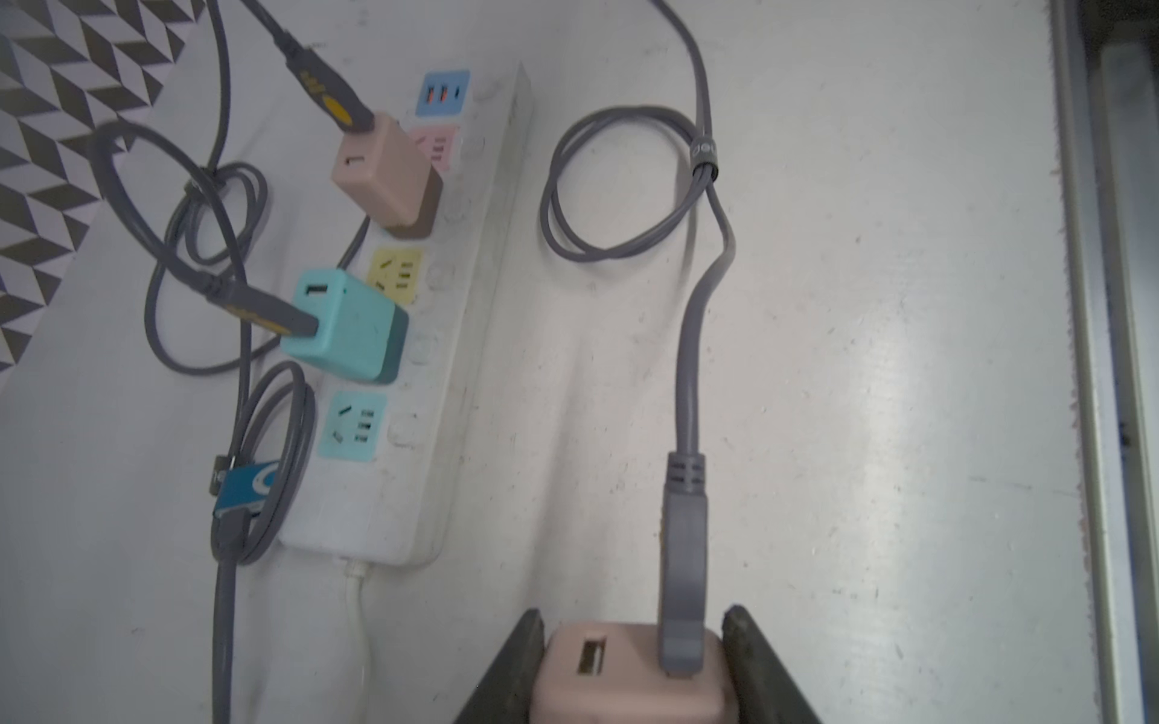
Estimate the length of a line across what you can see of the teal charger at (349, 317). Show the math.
Physical size ≈ 4.5 cm
Edge pixels: (334, 374), (360, 281)
Size in pixels = √((360 − 334)² + (374 − 281)²) = 97 px
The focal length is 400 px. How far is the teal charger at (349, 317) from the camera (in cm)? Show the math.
Distance = focal length × physical size ÷ size in pixels = 400 × 4.5 ÷ 97 = 18.6 cm
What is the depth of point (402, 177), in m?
0.23
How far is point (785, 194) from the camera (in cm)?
23.8
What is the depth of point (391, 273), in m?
0.24
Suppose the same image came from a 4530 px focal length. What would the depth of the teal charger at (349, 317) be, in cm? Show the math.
Distance = focal length × physical size ÷ size in pixels = 4530 × 4.5 ÷ 97 = 210.2 cm
